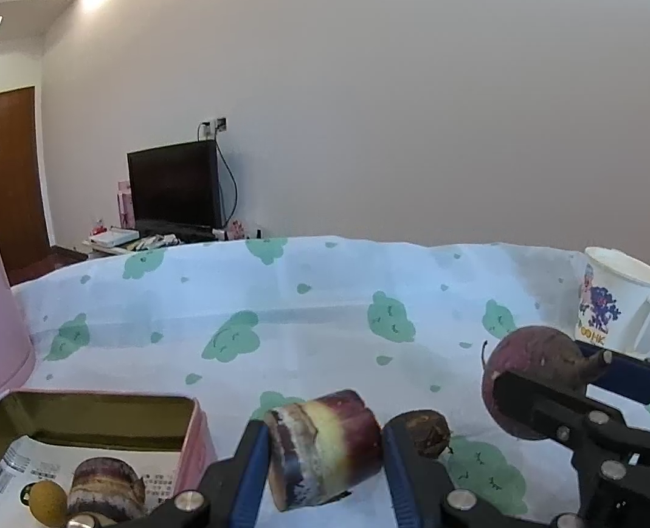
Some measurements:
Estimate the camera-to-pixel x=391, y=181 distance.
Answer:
About 1.4 metres from the camera.
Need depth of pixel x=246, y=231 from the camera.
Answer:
It's roughly 1.7 metres from the lens.
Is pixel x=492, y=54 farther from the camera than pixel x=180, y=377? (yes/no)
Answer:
yes
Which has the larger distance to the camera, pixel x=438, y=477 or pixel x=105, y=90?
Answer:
That's pixel x=105, y=90.
